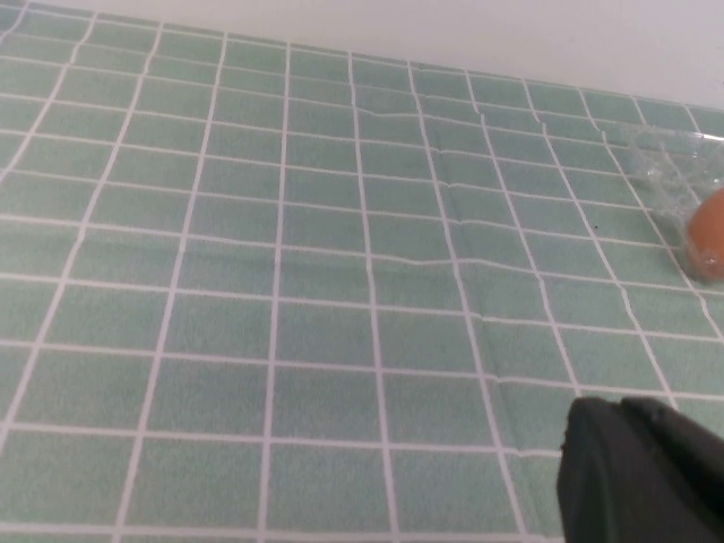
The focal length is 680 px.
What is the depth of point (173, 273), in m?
0.394
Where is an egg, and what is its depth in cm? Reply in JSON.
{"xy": [708, 233], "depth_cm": 43.8}
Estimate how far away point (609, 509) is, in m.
0.081
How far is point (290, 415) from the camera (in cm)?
31.3
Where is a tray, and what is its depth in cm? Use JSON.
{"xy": [670, 170], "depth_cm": 53.5}
